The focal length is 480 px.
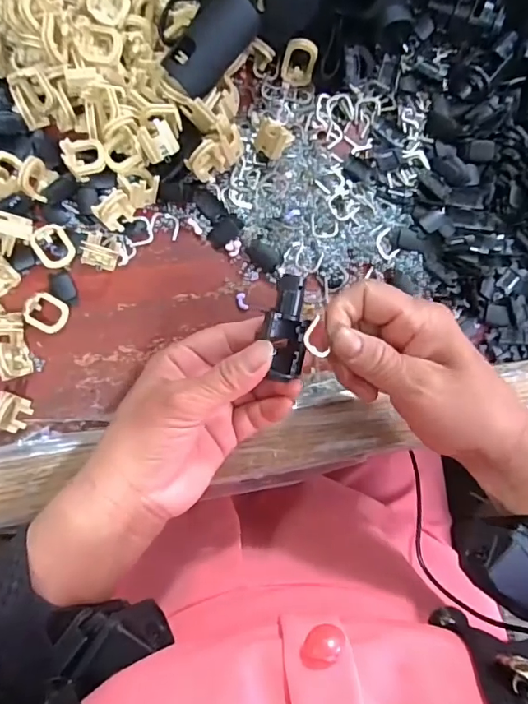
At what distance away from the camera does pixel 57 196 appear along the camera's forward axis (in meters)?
0.304

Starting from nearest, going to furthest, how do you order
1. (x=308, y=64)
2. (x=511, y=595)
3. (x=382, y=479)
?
(x=511, y=595) → (x=308, y=64) → (x=382, y=479)

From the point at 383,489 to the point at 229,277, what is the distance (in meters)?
0.238

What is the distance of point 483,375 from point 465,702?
0.133 m

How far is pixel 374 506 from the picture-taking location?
0.397 metres

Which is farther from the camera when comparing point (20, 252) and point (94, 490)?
point (20, 252)

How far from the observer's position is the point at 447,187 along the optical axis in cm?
33.3

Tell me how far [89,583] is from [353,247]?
0.253 m

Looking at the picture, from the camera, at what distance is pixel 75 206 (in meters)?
0.307

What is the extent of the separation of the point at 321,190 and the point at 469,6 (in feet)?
0.546

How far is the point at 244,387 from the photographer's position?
0.229 meters

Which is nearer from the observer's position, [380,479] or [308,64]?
[308,64]

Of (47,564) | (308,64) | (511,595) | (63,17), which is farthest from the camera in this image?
(308,64)

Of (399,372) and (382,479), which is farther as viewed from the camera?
(382,479)

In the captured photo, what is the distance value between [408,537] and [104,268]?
0.313m

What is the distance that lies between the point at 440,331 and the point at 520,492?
9.8 centimetres

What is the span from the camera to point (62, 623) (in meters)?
0.224

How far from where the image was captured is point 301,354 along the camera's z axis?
0.248 metres

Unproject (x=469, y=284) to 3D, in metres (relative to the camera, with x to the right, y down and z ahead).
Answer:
(0.144, -0.047, 0.334)

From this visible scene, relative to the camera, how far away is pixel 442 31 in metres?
0.348

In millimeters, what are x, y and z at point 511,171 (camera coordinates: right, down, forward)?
(171, -125, 330)

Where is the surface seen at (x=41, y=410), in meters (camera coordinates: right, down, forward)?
(-0.139, 0.037, 0.298)

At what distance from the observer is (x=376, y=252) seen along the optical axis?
0.330 meters
